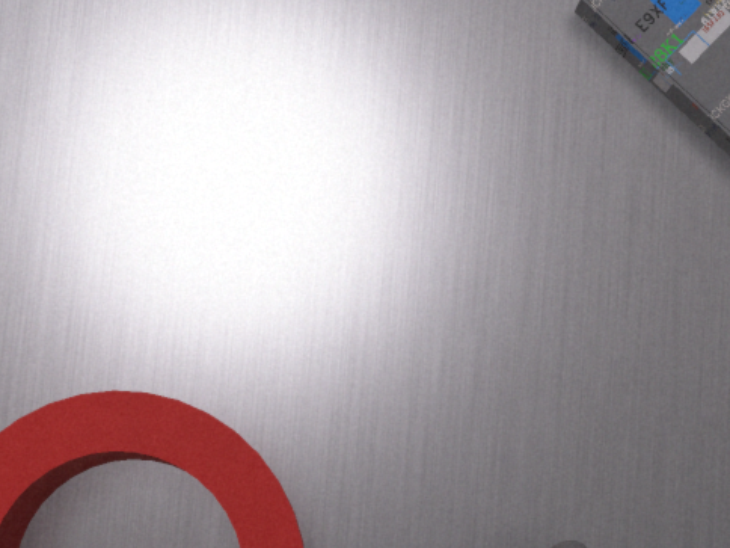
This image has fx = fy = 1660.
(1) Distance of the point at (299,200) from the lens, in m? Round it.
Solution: 0.55
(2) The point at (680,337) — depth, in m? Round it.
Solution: 0.55
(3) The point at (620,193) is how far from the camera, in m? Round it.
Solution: 0.56
